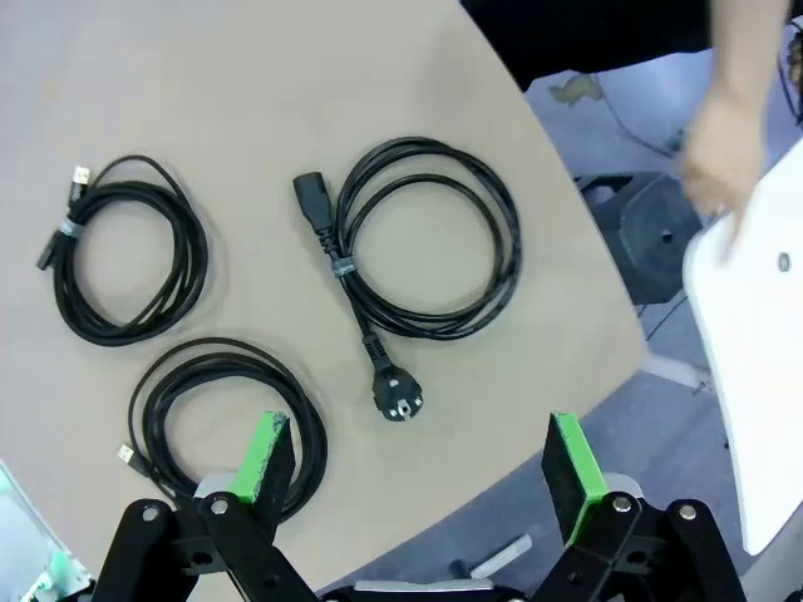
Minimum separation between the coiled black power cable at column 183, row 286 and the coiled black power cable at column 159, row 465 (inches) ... 0.6
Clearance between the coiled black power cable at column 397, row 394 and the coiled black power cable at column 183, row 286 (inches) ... 2.9
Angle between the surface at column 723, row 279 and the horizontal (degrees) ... 2
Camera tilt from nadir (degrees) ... 11
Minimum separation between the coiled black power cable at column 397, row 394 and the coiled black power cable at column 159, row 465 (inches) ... 1.7
